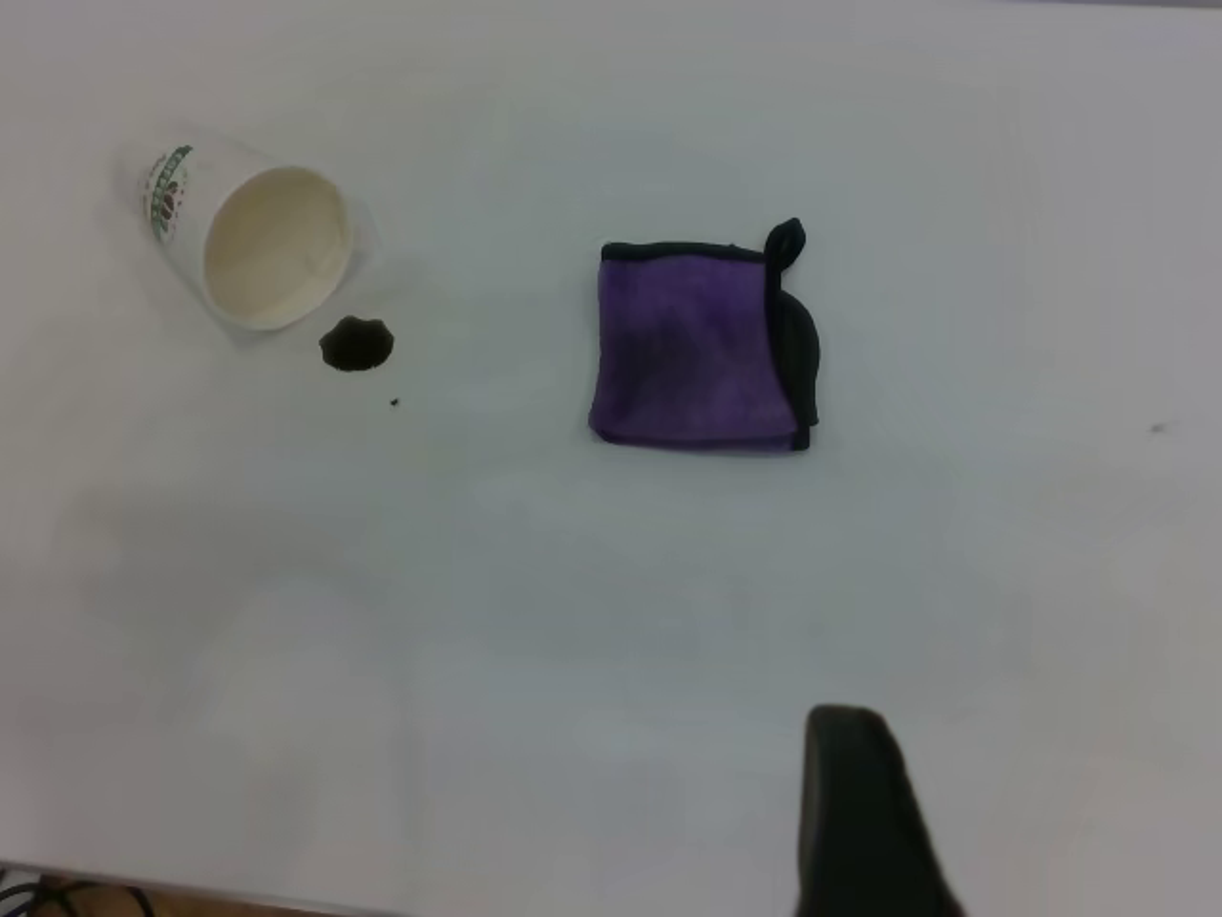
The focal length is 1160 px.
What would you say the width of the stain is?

My estimate is 39 millimetres.

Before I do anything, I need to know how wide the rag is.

The rag: about 109 millimetres.

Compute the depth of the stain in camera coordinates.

Looks like 610 millimetres.

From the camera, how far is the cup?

620 millimetres, roughly.

